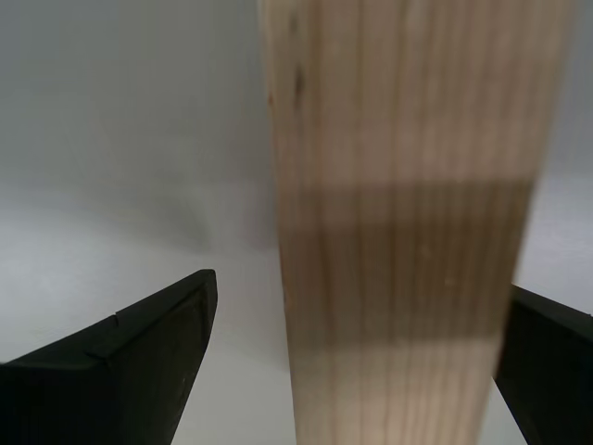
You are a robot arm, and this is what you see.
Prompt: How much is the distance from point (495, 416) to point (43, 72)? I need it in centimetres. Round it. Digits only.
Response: 21

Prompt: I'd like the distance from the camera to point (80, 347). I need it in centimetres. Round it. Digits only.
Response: 6

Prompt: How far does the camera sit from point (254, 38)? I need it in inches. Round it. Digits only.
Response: 4

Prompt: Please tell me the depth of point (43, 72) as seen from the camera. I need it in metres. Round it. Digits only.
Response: 0.10

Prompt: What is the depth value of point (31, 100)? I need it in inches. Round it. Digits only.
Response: 4

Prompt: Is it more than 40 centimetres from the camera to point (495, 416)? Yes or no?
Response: No.

